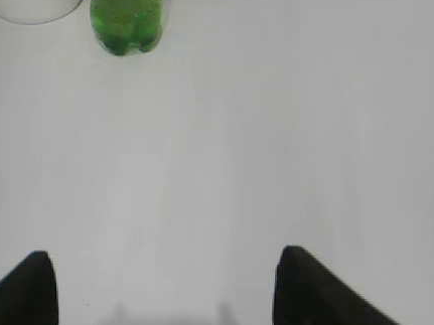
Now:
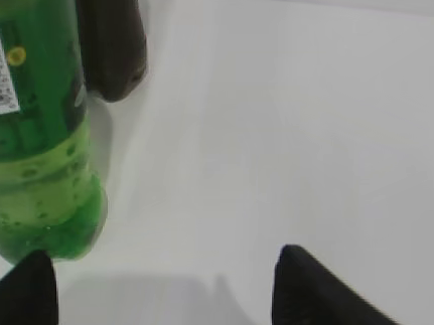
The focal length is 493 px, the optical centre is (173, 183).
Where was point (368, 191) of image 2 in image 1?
[318, 15]
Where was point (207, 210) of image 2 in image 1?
[223, 26]
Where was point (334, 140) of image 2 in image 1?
out of view
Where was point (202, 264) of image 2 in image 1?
[220, 48]
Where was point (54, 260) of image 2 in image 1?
[137, 48]
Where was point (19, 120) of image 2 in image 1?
out of view
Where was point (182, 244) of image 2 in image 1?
[209, 40]
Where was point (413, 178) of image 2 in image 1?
[345, 8]
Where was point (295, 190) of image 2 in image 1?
[275, 16]
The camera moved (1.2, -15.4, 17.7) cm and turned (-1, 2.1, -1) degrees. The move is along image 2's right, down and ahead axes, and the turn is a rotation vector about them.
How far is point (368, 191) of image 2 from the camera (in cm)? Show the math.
Same point in image 1: (318, 15)
Lens distortion: small
Corrected for the turn = (318, 15) rotated by (1, -2.1, 1) degrees = (302, 9)
Disparity in y = 9 - 191 = -182 px
Pixels from centre = 9 - 183 = -174 px
Depth = (focal length × move down - pixels from centre × move ahead) / disparity = (493 × (-15.4) - (-174) × 17.7) / (-182) = (-7592.2 - (-3079.8)) / (-182) = -4512.4 / (-182) = 24.8 cm
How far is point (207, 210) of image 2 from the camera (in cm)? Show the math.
Same point in image 1: (223, 26)
Lens distortion: small
Corrected for the turn = (223, 26) rotated by (1, -2.1, 1) degrees = (208, 18)
Disparity in y = 18 - 210 = -192 px
Pixels from centre = 18 - 183 = -165 px
Depth = (focal length × move down - pixels from centre × move ahead) / disparity = (493 × (-15.4) - (-165) × 17.7) / (-192) = (-7592.2 - (-2920.5)) / (-192) = -4671.7 / (-192) = 24.3 cm
